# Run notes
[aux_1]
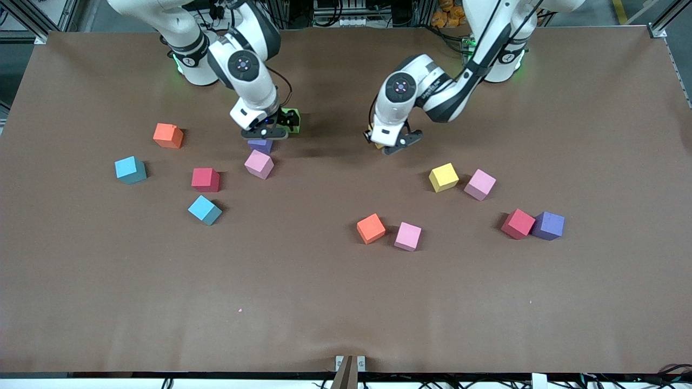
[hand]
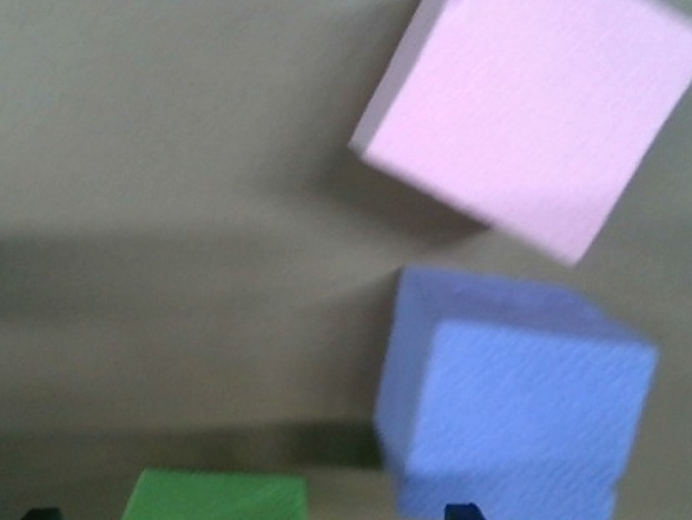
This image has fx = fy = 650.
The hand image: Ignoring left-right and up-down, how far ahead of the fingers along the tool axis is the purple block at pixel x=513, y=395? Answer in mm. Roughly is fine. 6
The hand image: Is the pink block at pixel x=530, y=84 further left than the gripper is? no
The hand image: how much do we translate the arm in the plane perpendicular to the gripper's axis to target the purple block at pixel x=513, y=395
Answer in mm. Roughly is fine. 67 to the right, 29 up
